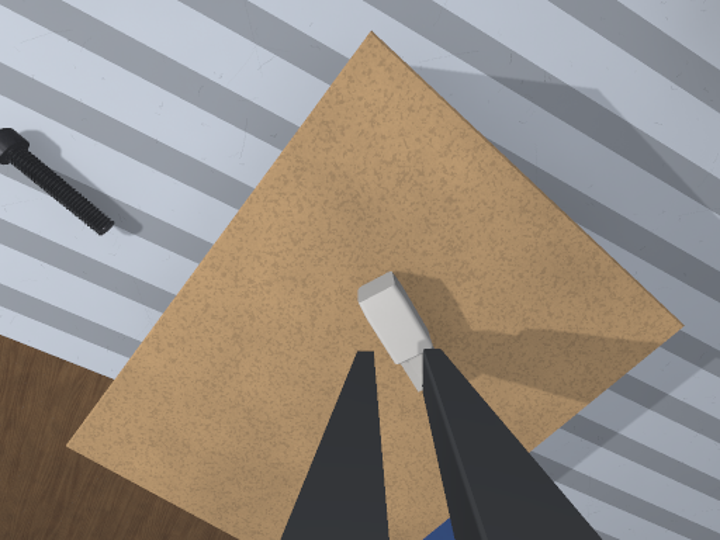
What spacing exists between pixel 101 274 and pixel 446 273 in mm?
186

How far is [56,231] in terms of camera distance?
21.8 centimetres

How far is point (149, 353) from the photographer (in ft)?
0.501

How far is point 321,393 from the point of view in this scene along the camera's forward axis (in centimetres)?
15.9

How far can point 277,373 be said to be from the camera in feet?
0.511

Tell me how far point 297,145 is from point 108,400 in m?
0.119

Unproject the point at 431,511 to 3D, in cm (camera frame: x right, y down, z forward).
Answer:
(3.0, 10.2, 18.0)

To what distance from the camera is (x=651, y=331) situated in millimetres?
150

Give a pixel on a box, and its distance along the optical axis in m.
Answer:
(301, 324), 0.149 m

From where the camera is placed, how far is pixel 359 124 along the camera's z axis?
12.5 cm

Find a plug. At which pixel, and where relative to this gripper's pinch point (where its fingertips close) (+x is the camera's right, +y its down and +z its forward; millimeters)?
(397,324), offset (1, -12, 9)

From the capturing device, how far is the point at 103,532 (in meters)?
1.552

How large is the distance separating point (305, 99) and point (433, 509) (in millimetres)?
189

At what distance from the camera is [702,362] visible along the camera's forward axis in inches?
9.73

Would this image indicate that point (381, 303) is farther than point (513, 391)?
No

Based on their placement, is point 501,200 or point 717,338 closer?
point 501,200

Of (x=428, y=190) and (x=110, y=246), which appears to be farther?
(x=110, y=246)

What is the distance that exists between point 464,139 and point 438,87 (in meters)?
0.081

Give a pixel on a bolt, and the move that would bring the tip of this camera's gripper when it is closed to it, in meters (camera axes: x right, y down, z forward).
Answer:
(49, 180), offset (-0.155, -0.070, 0.074)

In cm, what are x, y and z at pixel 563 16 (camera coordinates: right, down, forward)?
(8.8, -11.0, 18.5)
